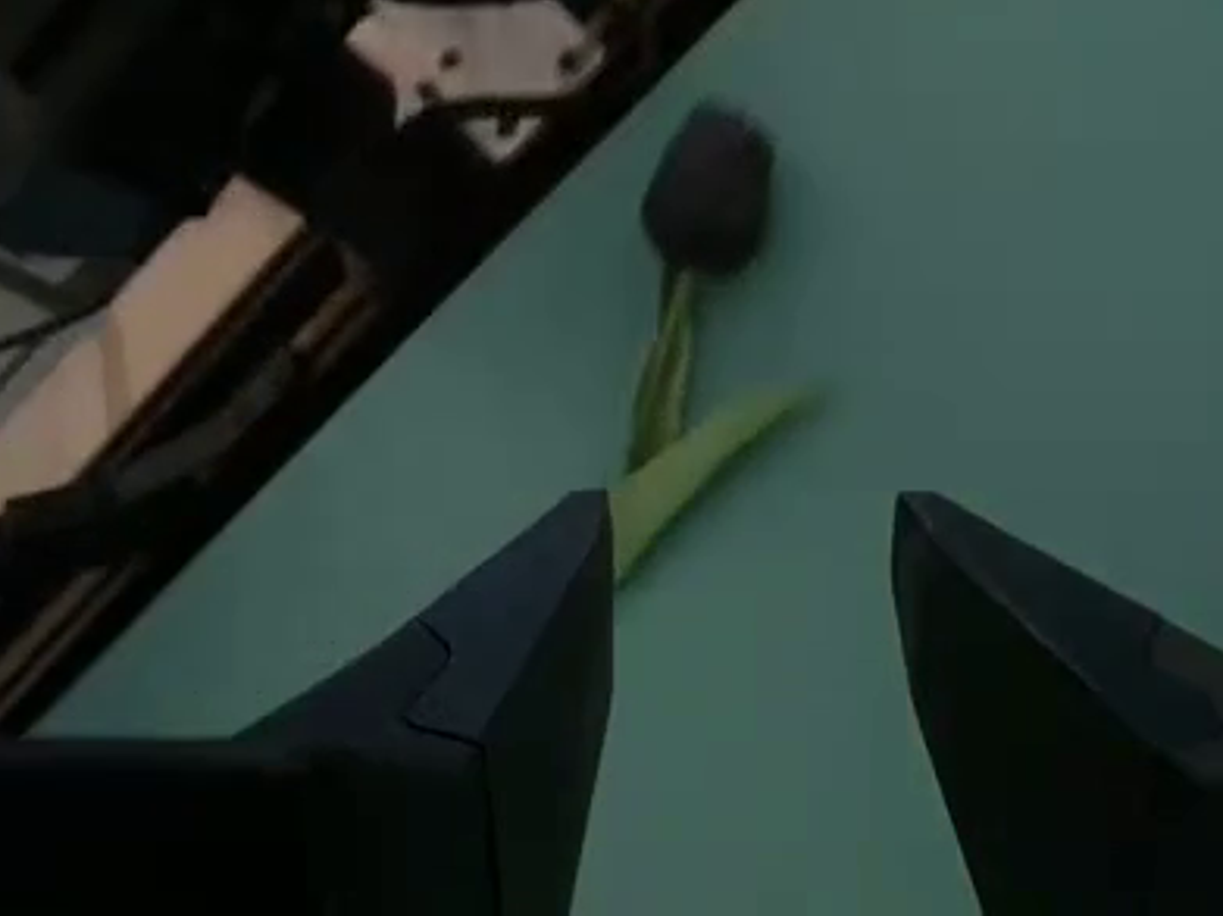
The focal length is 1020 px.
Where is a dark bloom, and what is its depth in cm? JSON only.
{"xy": [708, 186], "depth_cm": 27.4}
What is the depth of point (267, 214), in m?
0.425
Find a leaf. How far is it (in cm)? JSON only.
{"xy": [667, 483], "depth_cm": 25.9}
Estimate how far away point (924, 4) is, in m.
0.280
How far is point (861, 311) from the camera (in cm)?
25.4
